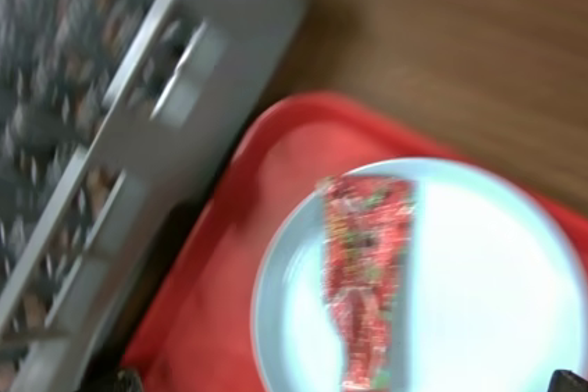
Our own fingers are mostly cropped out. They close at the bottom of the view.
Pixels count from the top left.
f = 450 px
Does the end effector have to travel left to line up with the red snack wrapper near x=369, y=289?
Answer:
nope
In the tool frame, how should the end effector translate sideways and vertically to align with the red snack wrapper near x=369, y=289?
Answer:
14 millimetres to the right / 71 millimetres down
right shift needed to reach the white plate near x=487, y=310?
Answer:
yep
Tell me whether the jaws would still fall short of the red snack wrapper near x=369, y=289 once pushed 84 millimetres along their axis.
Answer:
yep
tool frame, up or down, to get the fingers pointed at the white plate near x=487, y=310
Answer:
down
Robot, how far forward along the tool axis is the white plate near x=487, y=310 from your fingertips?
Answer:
roughly 141 millimetres
